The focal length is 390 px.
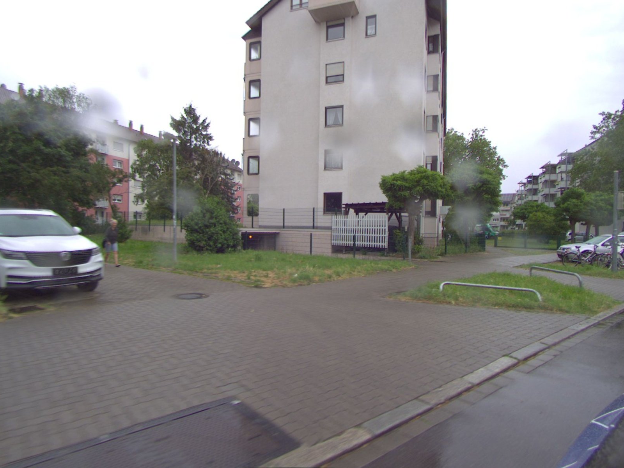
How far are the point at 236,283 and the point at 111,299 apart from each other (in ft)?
10.8

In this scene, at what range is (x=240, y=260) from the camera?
1402 cm

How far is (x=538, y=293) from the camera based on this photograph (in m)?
8.40

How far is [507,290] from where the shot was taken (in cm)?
864

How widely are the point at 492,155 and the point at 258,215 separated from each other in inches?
2604

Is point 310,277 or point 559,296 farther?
point 310,277

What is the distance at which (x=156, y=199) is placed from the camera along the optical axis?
18.4m

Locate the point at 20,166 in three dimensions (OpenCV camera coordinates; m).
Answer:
(-23.96, -5.35, 30.60)

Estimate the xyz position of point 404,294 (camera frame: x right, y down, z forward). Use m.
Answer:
(1.99, 1.25, 8.48)

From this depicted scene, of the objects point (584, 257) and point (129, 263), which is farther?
point (584, 257)

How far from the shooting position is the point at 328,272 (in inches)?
453

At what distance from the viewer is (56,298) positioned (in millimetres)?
7332

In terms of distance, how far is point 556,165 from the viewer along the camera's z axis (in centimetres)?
7783

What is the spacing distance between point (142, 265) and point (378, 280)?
8546mm

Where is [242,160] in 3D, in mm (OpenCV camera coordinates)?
(-5221, -5325, 28750)

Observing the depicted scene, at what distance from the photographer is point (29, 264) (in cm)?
673

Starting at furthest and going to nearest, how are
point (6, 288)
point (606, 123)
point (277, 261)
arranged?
point (606, 123)
point (277, 261)
point (6, 288)

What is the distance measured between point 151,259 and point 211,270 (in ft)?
12.7

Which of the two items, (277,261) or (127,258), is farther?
(127,258)

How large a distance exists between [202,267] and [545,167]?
284ft

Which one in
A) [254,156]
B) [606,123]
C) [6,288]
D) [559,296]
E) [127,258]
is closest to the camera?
[6,288]

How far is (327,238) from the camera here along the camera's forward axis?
21.8 m

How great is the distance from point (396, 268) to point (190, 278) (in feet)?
22.7
